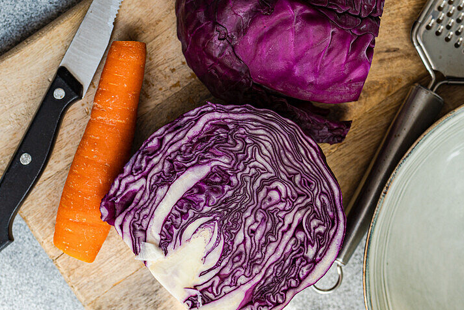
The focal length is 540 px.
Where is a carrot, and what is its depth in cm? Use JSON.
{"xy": [101, 151], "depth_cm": 31.5}
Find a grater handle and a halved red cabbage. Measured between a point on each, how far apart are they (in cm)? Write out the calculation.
Grater handle: pixel (387, 162), depth ≈ 32.0 cm
Halved red cabbage: pixel (229, 213), depth ≈ 29.4 cm
Difference in the image plane ≈ 9.6 cm
Depth difference = 32.0 − 29.4 = 2.6 cm
Straight-line distance = √(difference in the image plane² + depth difference²) = √(9.6² + 2.6²) = 9.9 cm
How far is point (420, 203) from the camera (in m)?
0.315
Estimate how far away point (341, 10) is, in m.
0.292
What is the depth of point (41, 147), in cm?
31.3
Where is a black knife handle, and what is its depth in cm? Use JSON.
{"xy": [25, 164], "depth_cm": 31.2}
